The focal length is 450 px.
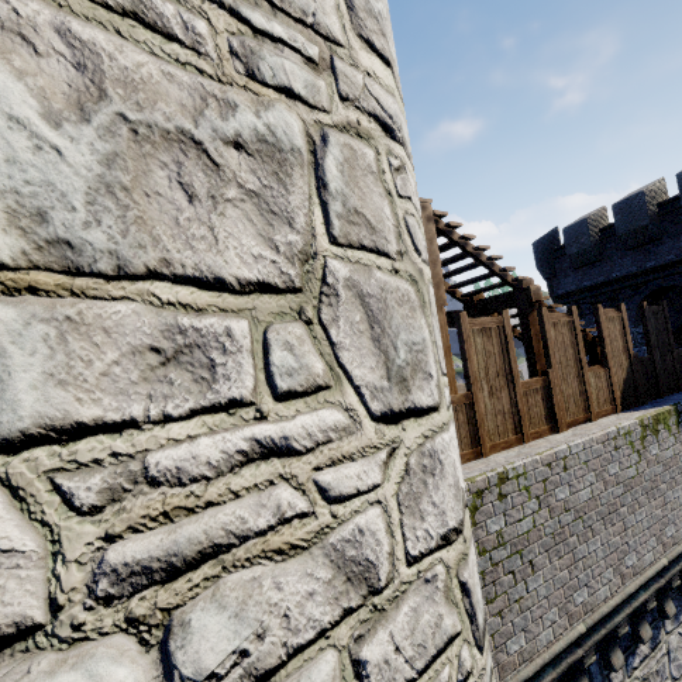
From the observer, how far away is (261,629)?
1417 millimetres

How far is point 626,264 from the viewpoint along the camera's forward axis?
55.0ft

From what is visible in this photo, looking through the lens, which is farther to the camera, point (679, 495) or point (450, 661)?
point (679, 495)

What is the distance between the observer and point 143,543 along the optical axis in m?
1.22

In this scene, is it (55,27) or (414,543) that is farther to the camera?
(414,543)

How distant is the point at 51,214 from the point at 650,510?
9593 mm

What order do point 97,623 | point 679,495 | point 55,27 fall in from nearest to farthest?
1. point 97,623
2. point 55,27
3. point 679,495

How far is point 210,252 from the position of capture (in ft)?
4.94

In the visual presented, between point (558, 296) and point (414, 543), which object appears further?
point (558, 296)

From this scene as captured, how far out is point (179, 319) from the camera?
1.39 metres

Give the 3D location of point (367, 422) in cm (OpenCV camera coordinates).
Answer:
(12, 35, 192)

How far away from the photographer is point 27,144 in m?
1.18

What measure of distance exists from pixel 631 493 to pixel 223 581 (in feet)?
27.3

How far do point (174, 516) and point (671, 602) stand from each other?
1070 cm

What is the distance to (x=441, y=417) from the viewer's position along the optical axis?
7.67 feet

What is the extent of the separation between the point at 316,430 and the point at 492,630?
5.28 m

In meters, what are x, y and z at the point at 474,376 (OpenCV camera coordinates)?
(2.04, 0.55, 6.75)

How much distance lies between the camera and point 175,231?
1430mm

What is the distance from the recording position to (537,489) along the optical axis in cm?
621

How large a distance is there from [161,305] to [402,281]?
4.14 ft

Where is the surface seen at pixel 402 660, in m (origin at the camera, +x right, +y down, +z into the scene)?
(0.26, 1.31, 1.84)

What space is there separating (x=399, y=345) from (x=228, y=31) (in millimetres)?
1448

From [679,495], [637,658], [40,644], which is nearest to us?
[40,644]
